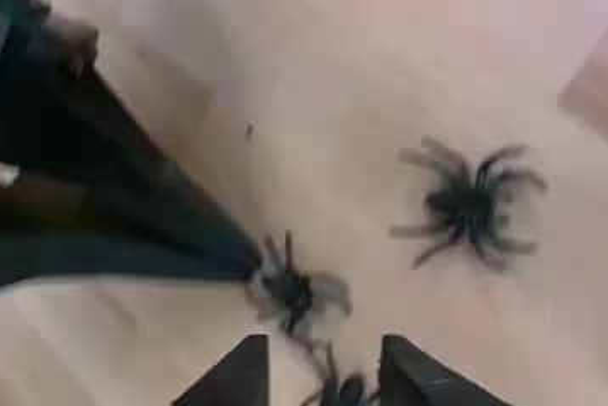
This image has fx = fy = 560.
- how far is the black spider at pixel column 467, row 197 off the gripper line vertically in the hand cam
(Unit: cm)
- The black spider at pixel column 467, row 197 is 2.8 centimeters up.
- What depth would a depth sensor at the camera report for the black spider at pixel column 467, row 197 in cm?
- 12.5 centimeters.
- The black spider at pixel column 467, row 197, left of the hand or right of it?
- It's right for the black spider at pixel column 467, row 197.
